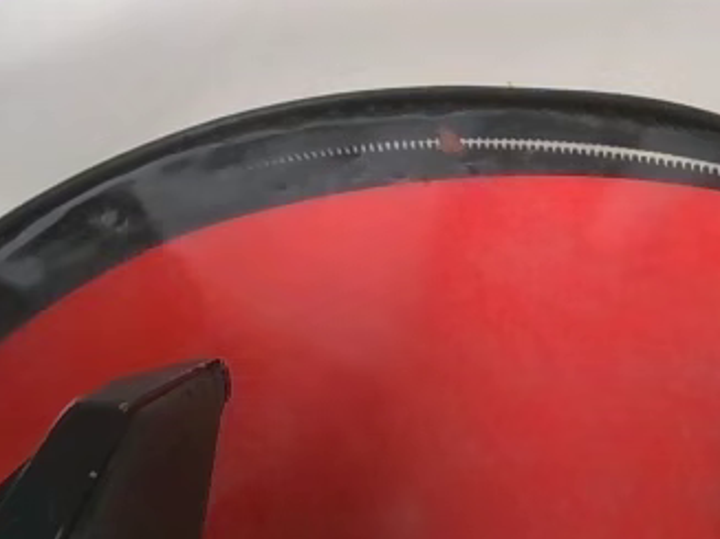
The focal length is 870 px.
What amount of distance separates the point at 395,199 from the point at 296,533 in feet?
0.199

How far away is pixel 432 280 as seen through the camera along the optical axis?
0.425 feet

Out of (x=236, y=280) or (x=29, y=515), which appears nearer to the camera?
(x=29, y=515)

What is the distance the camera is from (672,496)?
0.322 feet

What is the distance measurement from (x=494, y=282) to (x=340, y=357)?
25mm

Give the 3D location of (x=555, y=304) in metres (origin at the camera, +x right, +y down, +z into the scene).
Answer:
(0.028, 0.005, 0.121)

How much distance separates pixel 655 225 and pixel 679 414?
33mm

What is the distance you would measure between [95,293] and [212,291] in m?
0.019

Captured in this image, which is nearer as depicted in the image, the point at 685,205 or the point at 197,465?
the point at 197,465

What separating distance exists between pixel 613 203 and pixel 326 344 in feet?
0.159

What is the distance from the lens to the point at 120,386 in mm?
90

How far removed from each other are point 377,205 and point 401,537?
0.060m

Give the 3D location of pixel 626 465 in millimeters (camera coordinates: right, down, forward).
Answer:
(33, 24, 102)

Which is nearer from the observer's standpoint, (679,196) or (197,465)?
(197,465)

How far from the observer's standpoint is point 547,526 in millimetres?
98

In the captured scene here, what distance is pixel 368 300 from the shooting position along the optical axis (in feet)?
0.424

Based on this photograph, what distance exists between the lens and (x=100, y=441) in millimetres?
74

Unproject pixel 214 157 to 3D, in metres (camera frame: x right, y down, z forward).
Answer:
(-0.025, -0.020, 0.158)

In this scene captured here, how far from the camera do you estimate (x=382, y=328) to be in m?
0.124

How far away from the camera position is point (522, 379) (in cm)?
11.3

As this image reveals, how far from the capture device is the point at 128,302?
0.459 feet
